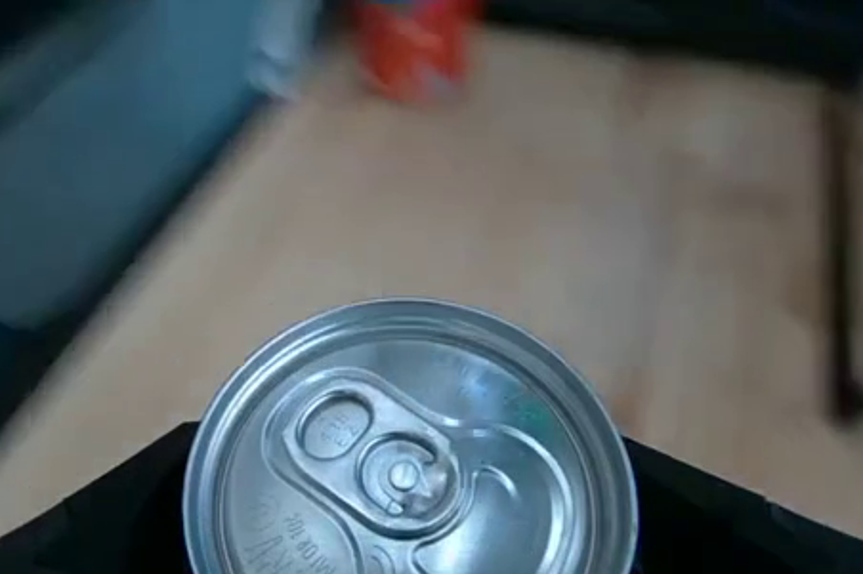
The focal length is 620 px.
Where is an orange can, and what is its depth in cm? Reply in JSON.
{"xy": [415, 31], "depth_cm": 31.6}
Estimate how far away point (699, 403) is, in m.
0.238
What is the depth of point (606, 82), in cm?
36.4
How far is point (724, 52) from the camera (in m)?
0.356
